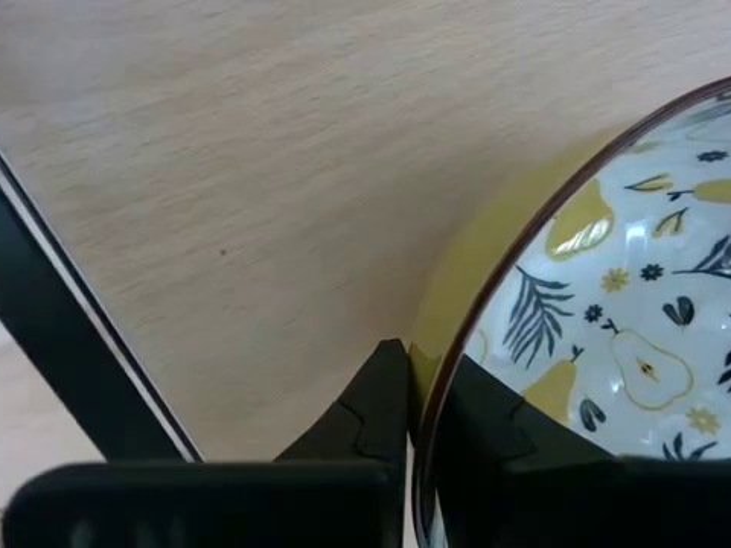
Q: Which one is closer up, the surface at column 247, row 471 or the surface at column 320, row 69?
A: the surface at column 247, row 471
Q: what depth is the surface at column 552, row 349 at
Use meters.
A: about 0.129 metres
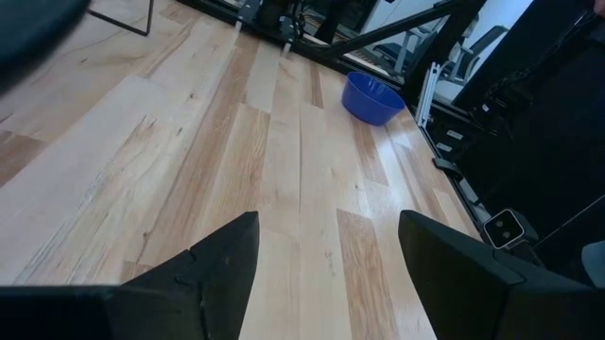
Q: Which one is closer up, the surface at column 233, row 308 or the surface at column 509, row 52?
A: the surface at column 233, row 308
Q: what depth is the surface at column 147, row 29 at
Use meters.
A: about 0.446 metres
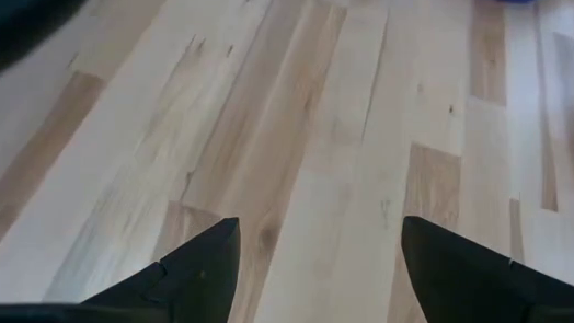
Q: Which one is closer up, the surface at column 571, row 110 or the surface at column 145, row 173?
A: the surface at column 145, row 173
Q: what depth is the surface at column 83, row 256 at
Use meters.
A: about 0.234 metres
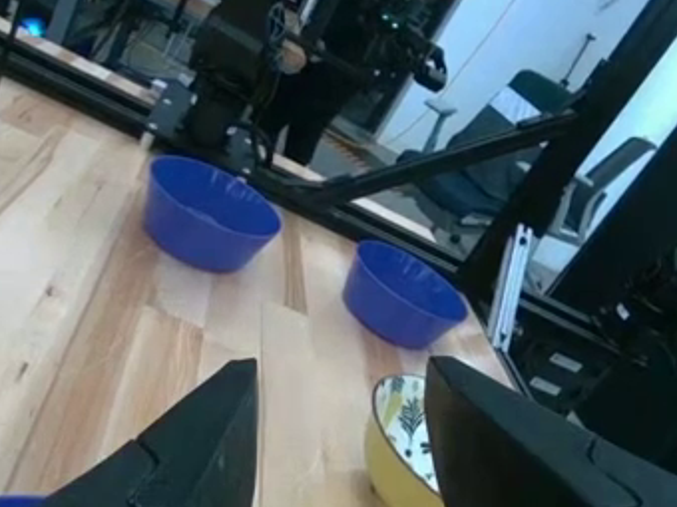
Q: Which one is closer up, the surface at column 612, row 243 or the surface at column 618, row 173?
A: the surface at column 612, row 243
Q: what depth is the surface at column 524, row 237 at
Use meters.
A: about 0.765 metres
